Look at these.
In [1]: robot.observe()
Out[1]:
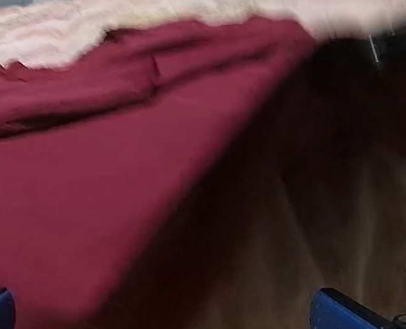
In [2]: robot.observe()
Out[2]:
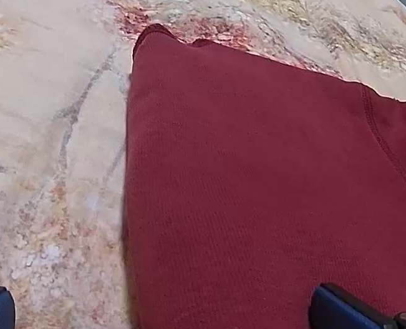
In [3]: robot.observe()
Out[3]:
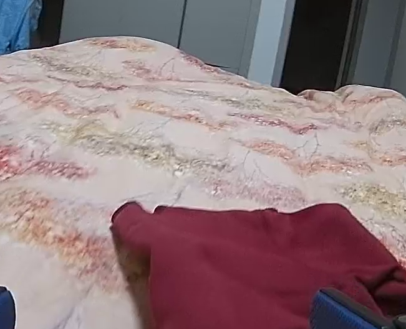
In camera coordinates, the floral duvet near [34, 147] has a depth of 0.694 m.
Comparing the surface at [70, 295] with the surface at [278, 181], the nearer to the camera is the surface at [70, 295].
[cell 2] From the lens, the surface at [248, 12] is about 0.490 m away.
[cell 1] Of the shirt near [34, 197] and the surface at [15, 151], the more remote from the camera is the surface at [15, 151].
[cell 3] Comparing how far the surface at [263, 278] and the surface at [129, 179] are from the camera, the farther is the surface at [129, 179].
